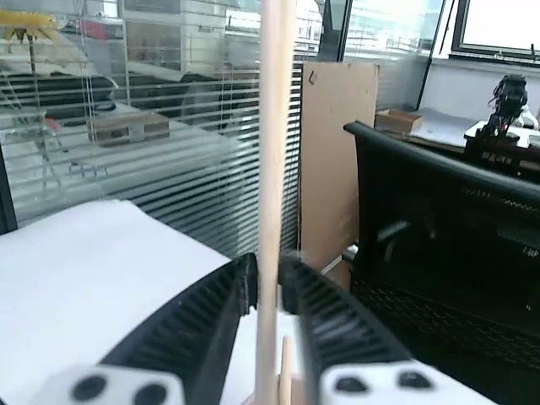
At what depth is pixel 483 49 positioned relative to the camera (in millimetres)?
2022

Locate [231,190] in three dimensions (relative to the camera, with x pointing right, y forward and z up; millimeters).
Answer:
(-130, 1057, 35)

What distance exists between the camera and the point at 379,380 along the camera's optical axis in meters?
0.076

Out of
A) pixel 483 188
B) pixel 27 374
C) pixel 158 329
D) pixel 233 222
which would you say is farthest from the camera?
pixel 233 222

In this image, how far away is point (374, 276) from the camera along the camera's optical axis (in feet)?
2.471

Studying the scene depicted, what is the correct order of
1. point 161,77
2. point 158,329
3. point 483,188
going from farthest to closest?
point 161,77 → point 483,188 → point 158,329

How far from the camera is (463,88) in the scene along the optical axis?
6.690 ft

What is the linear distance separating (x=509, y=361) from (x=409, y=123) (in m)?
1.052

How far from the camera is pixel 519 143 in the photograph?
1091 millimetres

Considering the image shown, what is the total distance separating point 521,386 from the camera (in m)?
0.627

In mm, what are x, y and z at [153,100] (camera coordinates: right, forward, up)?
(-254, 779, 208)

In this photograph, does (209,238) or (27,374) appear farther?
(209,238)

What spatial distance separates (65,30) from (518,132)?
1157mm

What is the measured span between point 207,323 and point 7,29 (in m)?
0.645

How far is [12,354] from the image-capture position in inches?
14.44

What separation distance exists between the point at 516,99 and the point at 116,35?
39.66 inches

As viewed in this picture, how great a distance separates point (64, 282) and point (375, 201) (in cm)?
48.4

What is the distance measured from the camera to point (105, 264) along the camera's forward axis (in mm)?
506

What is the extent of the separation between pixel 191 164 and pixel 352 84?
22.63 inches

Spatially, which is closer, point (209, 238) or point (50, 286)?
point (50, 286)

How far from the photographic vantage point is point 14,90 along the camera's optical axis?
0.576 meters

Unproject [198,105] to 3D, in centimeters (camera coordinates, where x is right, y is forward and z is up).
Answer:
(-18.4, 88.1, 22.6)

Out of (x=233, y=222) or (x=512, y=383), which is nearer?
(x=512, y=383)
